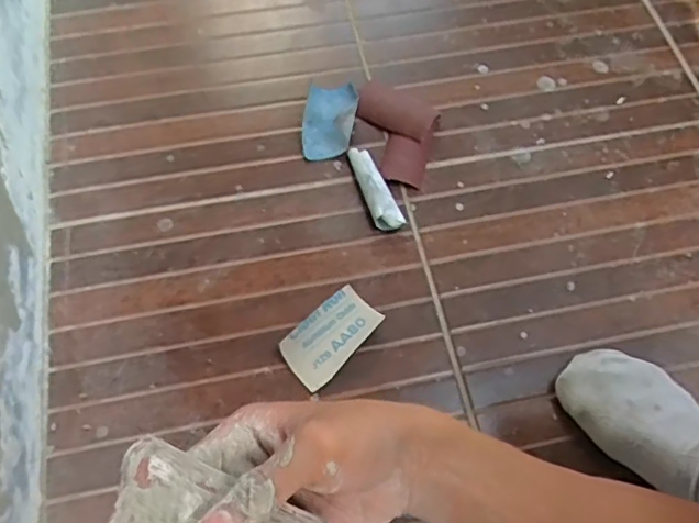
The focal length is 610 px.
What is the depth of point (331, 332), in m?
0.594
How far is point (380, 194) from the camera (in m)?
0.659
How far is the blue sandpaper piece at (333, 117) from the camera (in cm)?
70.8
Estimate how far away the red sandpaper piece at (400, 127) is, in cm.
70.9
